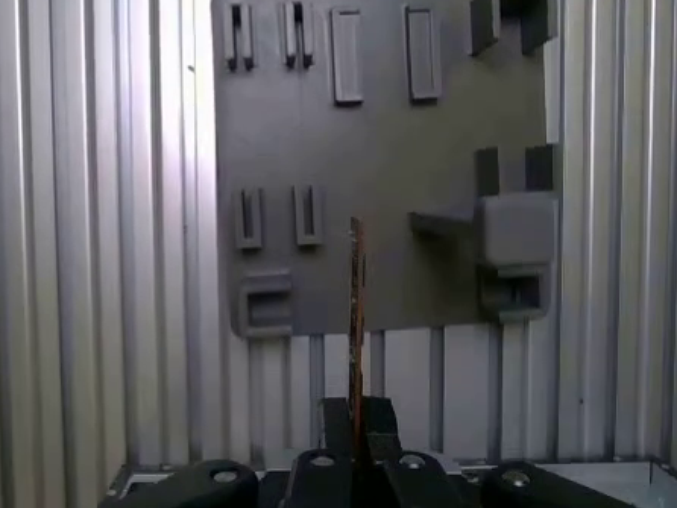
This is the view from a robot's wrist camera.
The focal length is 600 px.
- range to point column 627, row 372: 41.0 centimeters
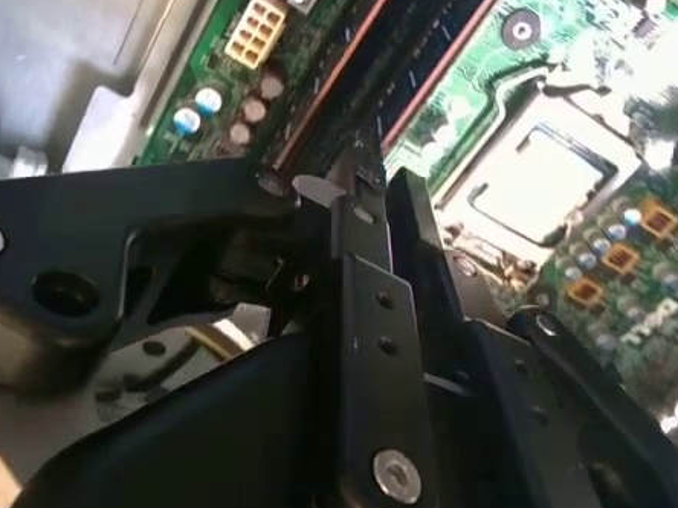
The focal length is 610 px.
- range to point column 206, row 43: 17.9 centimeters
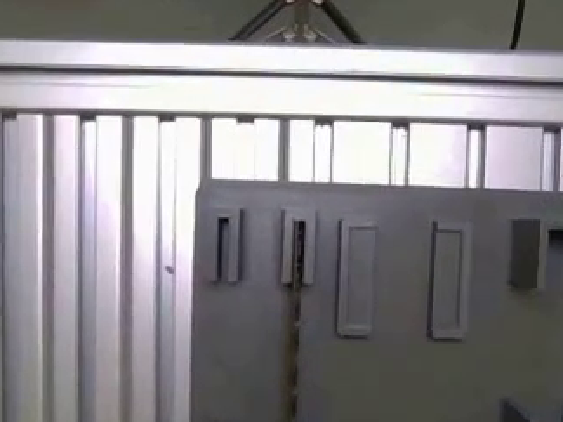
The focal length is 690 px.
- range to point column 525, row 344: 34.4 centimeters
